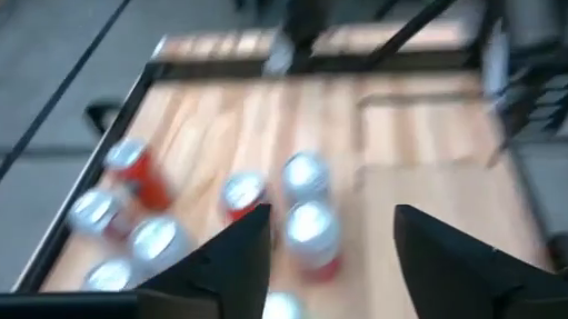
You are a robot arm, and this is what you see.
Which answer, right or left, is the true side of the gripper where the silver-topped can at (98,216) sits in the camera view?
Left
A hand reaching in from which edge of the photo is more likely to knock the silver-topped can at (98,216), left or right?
Left
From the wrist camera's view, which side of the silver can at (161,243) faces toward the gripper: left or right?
Right
